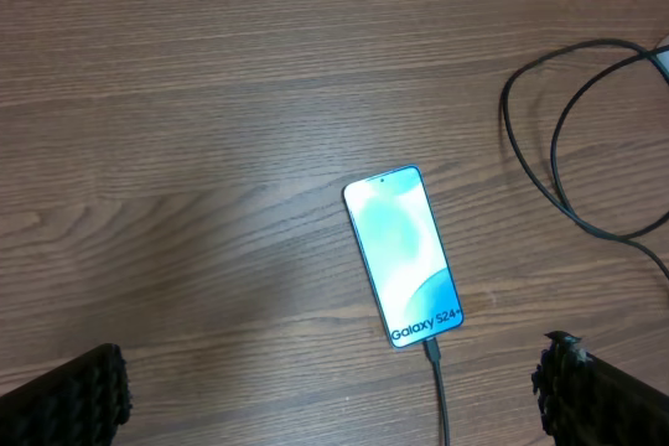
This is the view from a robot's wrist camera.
sideways offset of the phone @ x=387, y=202 from fingertips:
Right: 6.1 cm.
fingertips to the phone along approach axis:
26.9 cm.
